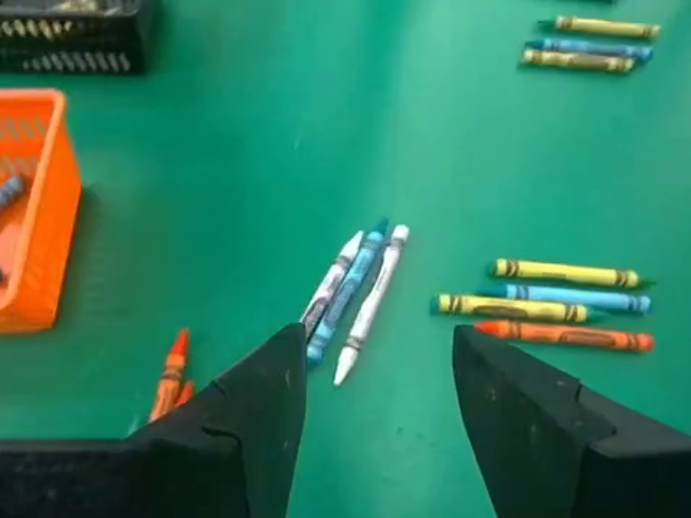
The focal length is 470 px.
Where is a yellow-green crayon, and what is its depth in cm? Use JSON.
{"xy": [461, 304], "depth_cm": 23.9}
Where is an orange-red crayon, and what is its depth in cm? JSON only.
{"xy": [634, 343], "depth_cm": 23.5}
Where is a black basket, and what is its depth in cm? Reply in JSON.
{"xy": [29, 36], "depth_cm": 26.8}
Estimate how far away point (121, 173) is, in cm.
27.1
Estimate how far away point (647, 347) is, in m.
0.235
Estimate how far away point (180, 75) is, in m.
0.306
